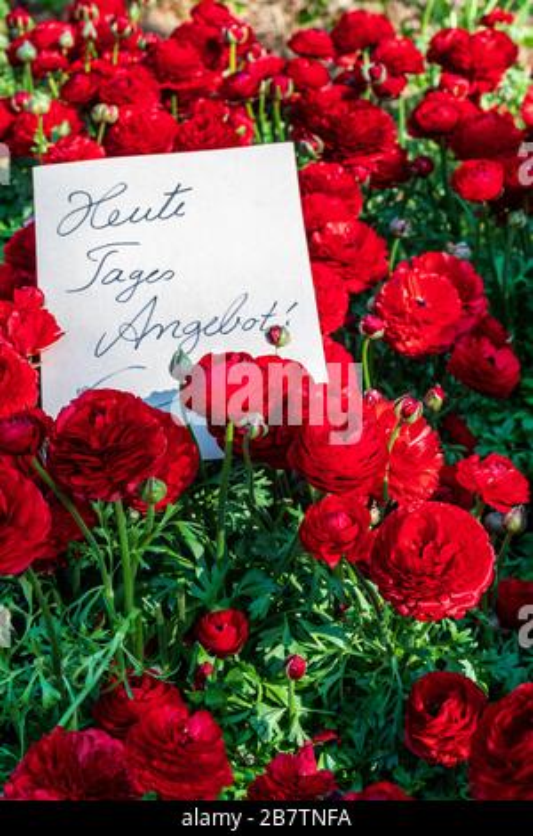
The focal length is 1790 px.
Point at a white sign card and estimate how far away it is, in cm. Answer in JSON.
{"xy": [169, 264], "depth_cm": 141.9}
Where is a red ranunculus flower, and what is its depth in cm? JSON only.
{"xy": [432, 561], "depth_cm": 113.0}
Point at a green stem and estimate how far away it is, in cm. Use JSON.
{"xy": [82, 529], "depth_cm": 118.0}
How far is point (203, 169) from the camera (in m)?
1.45
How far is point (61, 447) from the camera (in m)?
1.11
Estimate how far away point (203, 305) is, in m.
1.40
